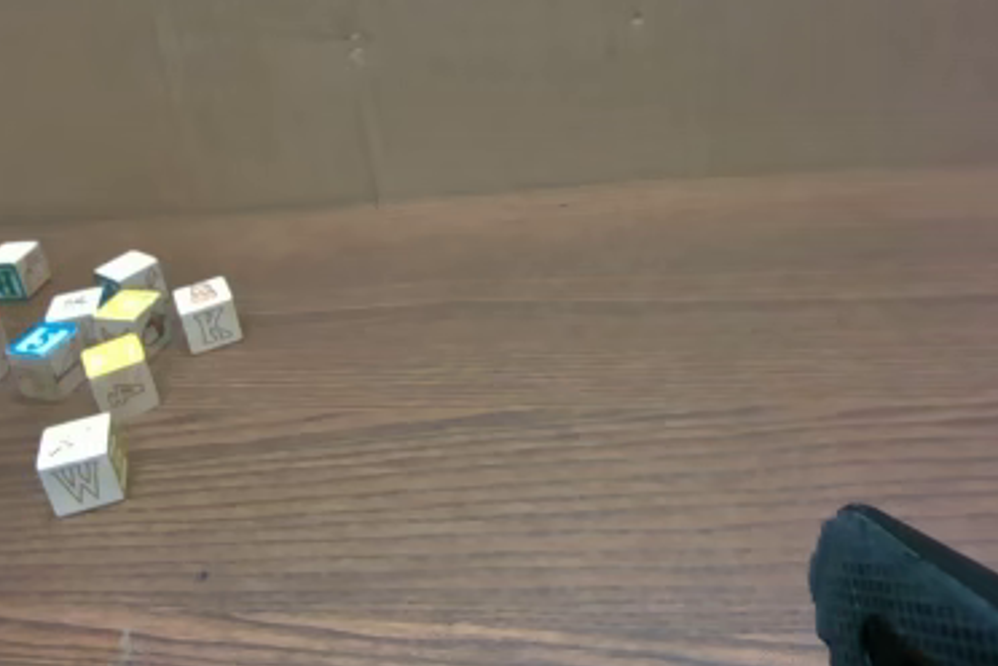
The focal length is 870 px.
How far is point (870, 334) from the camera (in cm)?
41.7
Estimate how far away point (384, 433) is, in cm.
40.7
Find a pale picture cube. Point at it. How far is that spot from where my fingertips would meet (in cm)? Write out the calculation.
Where the fingertips would meet: at (398, 547), depth ≈ 9.5 cm
Pale picture cube: at (202, 299), depth ≈ 49.4 cm
Forward = object depth − fingertip depth = 49.4 − 9.5 = 39.9 cm
Right of the fingertips ≈ -11.2 cm
Down from the fingertips ≈ 0.6 cm
Total distance = √(forward² + right² + down²) = √(39.9² + (-11.2)² + 0.6²) = 41.4 cm
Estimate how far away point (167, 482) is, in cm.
40.1
